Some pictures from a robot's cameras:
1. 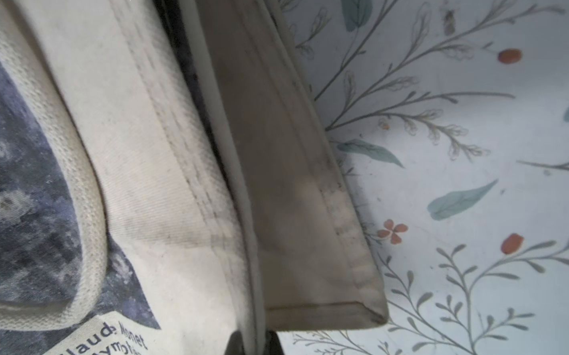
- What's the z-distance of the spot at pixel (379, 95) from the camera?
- ~0.142 metres
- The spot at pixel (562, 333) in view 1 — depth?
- ~0.153 metres
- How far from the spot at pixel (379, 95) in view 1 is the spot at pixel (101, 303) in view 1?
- ~0.196 metres
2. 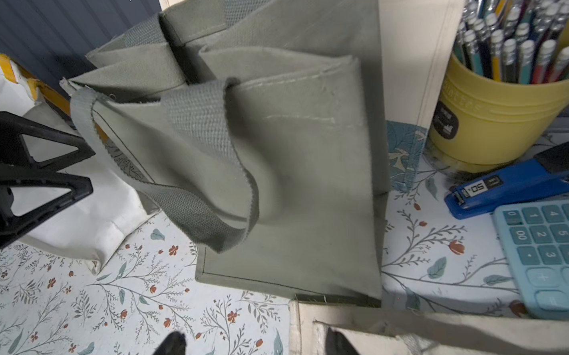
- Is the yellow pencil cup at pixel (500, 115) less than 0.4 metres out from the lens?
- yes
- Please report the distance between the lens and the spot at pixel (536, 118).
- ~0.292 metres
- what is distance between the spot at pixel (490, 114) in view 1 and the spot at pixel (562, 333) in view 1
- ~0.118 metres
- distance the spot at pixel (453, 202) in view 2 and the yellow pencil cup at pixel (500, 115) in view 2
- ~0.113 metres
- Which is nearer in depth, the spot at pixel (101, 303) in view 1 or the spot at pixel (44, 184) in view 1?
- the spot at pixel (44, 184) in view 1
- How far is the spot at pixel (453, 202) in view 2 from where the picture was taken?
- ~0.366 metres
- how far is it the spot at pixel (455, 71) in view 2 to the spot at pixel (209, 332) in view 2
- ~0.402 metres
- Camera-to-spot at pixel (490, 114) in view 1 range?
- ~0.133 metres
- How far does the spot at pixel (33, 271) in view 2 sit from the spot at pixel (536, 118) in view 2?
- ~0.757 metres
